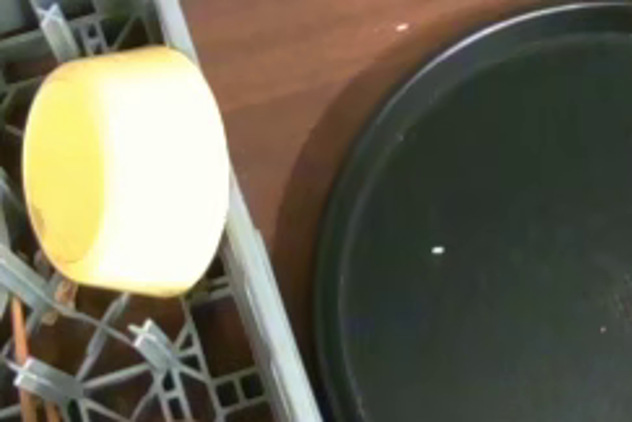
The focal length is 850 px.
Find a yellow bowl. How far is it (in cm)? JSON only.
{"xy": [128, 149], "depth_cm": 35.0}
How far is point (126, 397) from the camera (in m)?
0.440
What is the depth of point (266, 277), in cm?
36.6
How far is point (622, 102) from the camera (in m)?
0.494
